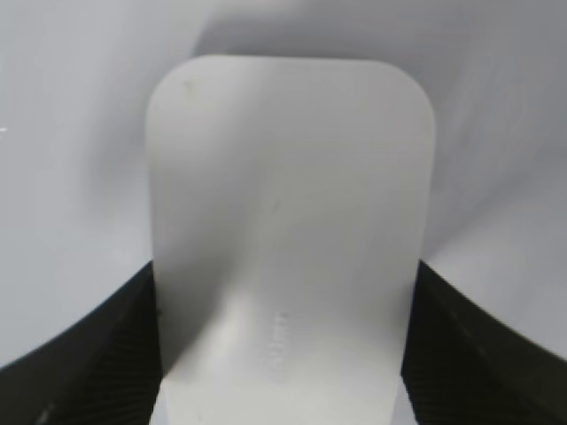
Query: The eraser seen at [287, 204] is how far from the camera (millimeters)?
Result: It's 102 mm away.
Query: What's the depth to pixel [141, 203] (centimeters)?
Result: It's 13.7 cm away.
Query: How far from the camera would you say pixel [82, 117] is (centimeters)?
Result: It's about 12.7 cm away.
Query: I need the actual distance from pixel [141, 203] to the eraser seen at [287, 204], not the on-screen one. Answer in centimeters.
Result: Roughly 5.8 cm in a straight line.
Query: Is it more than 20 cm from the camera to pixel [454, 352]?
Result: No.
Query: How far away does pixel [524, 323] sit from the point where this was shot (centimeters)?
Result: Estimated at 15.1 cm.
